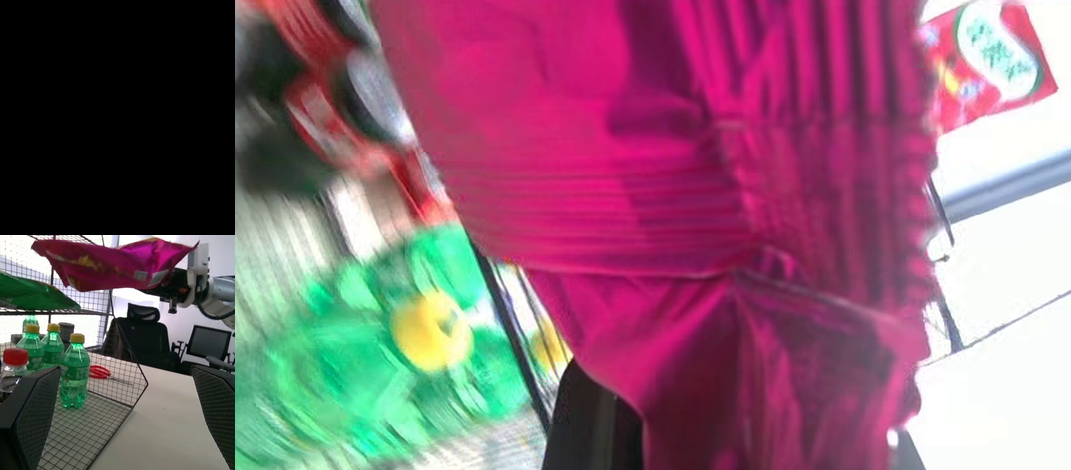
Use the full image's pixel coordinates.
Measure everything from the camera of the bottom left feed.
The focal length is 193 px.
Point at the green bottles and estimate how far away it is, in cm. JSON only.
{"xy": [71, 374], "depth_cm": 37.8}
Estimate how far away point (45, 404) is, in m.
0.08
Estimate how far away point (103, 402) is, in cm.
45.8
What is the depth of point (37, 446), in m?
0.07
